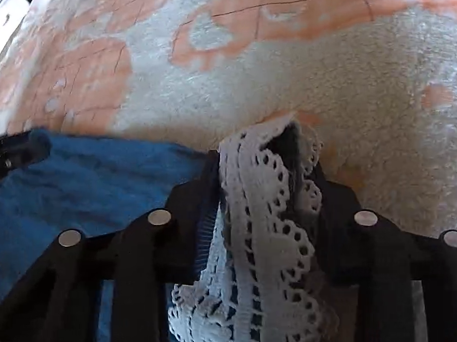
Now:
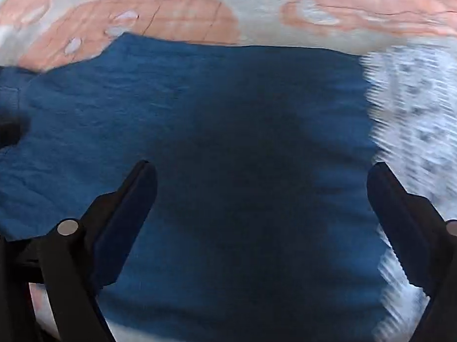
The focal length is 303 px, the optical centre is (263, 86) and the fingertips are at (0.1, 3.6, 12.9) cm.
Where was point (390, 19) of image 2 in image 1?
[308, 8]
